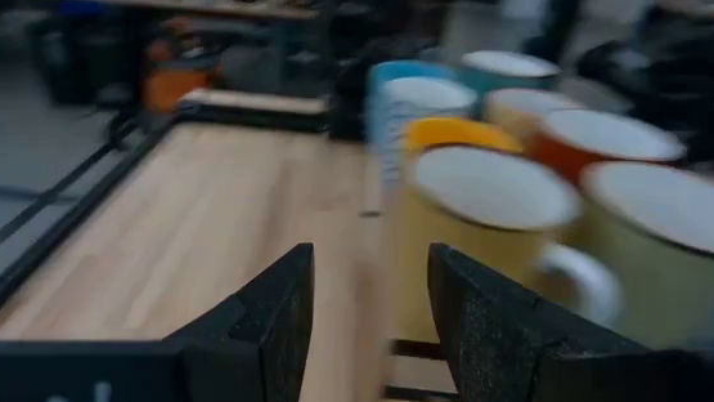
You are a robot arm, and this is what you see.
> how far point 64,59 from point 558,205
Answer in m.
3.313
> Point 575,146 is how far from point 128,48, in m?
2.945
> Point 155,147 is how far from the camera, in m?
0.735
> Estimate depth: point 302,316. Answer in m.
0.087
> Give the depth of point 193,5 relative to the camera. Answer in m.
2.349
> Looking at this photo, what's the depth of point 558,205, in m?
0.233
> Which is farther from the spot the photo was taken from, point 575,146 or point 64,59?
point 64,59
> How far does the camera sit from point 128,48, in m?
2.573
